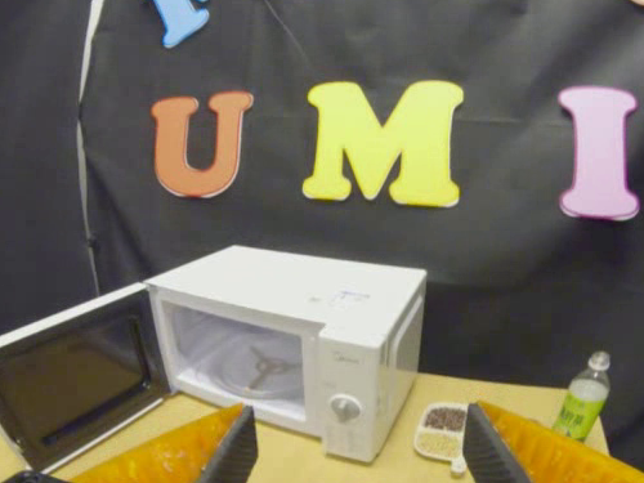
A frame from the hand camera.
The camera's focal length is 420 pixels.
For this image, is the surface at (237, 161) less than 62 centimeters away from the camera? Yes or no? Answer: no
Let me know the depth of the surface at (460, 22). I need it in cm. Leave out the unit. Answer: 75.9
Report the depth difference of the surface at (484, 138) with respect to the surface at (616, 469). I need it in cm. Leave out the unit. Answer: 72.4
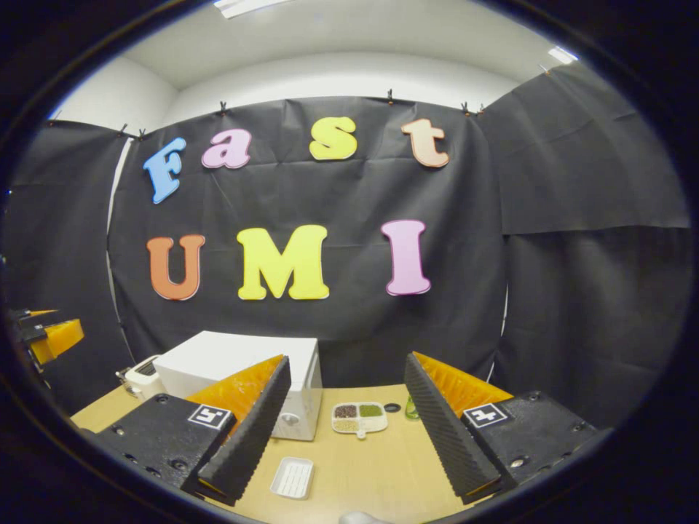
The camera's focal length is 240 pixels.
For this image, is the surface at (382, 291) less than 200 centimeters away from the camera? Yes or no? Answer: yes
Let me know the depth of the surface at (398, 405). I need it in cm. Leave out the unit. Answer: 61.3
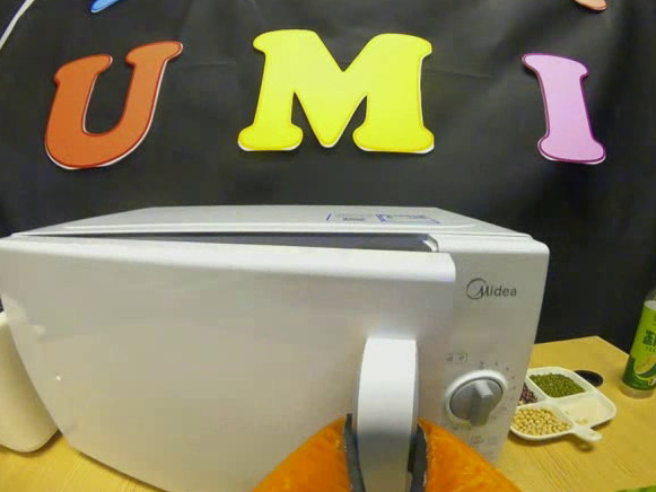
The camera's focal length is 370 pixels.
For this image, is the surface at (186, 302) less than 9 centimeters away from the camera? Yes or no? Answer: no
Let me know the depth of the surface at (138, 350). I need it in cm. Leave out the unit. Answer: 16.1
